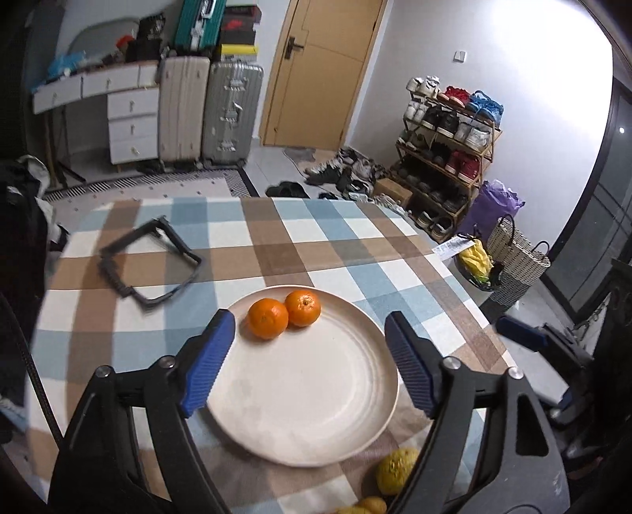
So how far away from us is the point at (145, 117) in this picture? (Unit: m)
1.059
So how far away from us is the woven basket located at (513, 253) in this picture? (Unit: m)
0.748
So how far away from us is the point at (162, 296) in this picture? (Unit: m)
0.230
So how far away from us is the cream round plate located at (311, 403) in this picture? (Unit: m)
0.199
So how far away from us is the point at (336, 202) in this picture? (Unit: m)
0.533
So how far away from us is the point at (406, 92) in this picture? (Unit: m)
1.683
